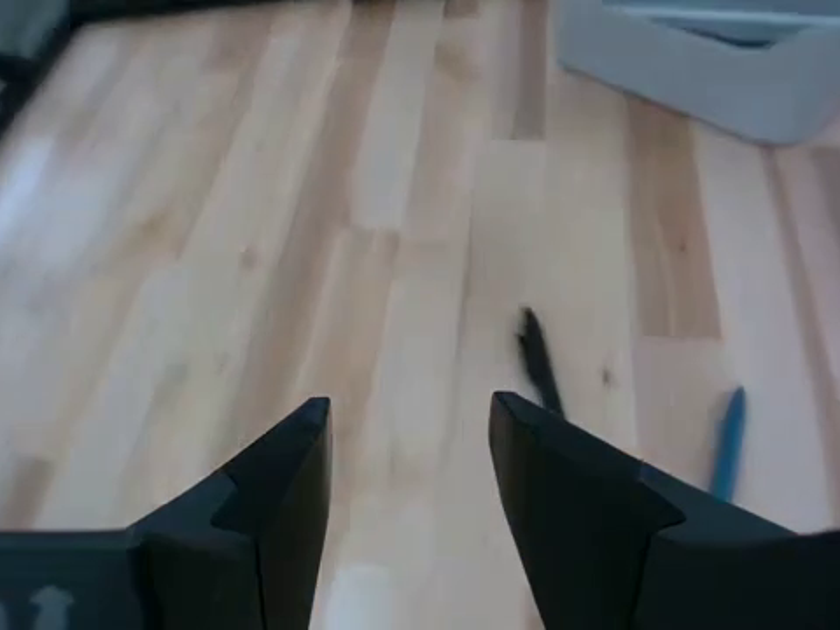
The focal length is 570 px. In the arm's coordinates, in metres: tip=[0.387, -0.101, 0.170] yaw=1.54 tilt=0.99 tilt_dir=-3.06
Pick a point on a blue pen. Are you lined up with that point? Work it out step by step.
Blue pen: pixel (728, 447)
Where the gripper would land if it went straight down: (450, 595)
Gap right in the image ≈ 0.132 m
Gap up in the image ≈ 0.055 m
Image right, in the arm's axes = (cos(yaw), sin(yaw)) = (cos(1.54), sin(1.54)) = (0.031, 1.000)
Image up, in the arm's axes = (-sin(yaw), cos(yaw)) = (-1.000, 0.031)
Move = gap right × image right + gap up × image up = 0.132 × (0.031, 1.000) + 0.055 × (-1.000, 0.031) = (-0.051, 0.134) m
Goal = tip + move = (0.387, -0.101) + (-0.051, 0.134) = (0.336, 0.033) m
Length of the move = √((-0.051)² + 0.134²) = 0.143 m
Lined up (within 0.02 m)? 0.143 ≥ 0.02, so no
